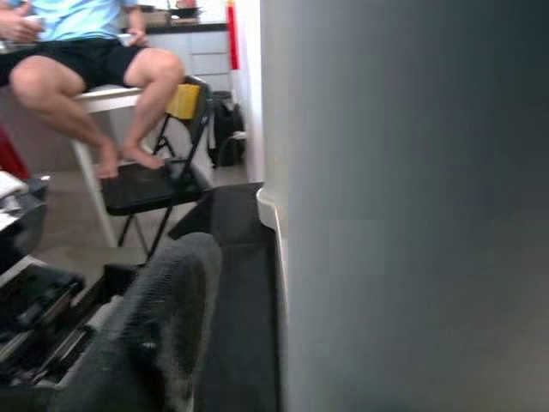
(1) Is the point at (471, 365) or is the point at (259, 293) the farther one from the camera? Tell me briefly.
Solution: That's the point at (259, 293).
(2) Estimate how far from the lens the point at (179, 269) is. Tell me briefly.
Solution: Roughly 7.5 centimetres.
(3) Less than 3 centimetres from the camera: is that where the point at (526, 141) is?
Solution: No
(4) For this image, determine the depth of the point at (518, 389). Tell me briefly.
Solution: 6.3 centimetres.
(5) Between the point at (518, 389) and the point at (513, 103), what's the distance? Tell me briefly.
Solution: That's roughly 6.0 centimetres.
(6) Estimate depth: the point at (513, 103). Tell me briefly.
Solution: Its depth is about 7.9 centimetres.
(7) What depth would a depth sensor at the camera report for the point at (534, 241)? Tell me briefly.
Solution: Depth: 8.2 centimetres.
